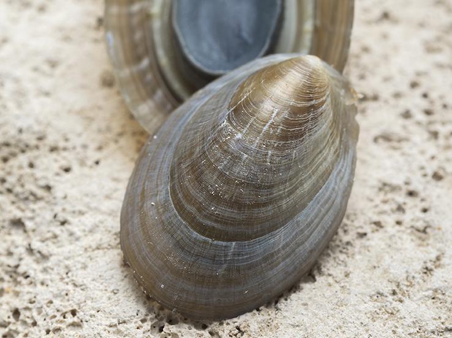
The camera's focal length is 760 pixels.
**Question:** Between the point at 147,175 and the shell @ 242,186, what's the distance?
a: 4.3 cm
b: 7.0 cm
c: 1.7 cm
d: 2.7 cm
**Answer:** c

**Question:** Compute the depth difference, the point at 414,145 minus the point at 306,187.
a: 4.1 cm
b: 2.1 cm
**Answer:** b

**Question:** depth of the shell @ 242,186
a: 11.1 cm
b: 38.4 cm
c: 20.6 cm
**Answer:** a

